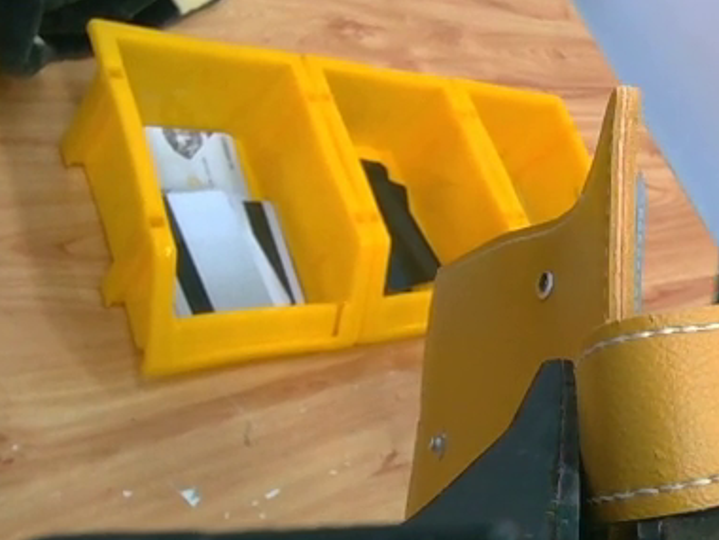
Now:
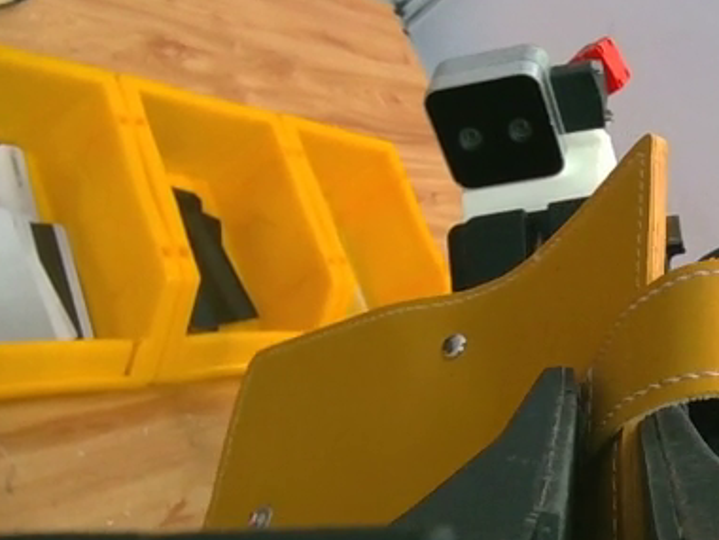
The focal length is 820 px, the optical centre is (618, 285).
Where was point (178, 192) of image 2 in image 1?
[366, 162]
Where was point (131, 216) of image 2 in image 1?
[326, 187]
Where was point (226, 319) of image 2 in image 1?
[418, 279]
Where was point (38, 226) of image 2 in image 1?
[250, 204]
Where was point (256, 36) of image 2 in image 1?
[424, 8]
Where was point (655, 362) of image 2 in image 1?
moved
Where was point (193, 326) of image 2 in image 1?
[389, 288]
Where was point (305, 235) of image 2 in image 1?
[484, 194]
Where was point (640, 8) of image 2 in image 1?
out of view
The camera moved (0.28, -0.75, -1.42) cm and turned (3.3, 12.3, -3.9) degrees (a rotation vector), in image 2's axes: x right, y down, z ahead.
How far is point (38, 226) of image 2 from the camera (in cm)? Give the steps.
Same point in image 1: (250, 204)
Lens distortion: too large to triangulate
Depth ~ 46.3 cm
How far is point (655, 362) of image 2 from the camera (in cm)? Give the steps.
Same point in image 1: it moved, so can't triangulate
Depth ~ 12.3 cm
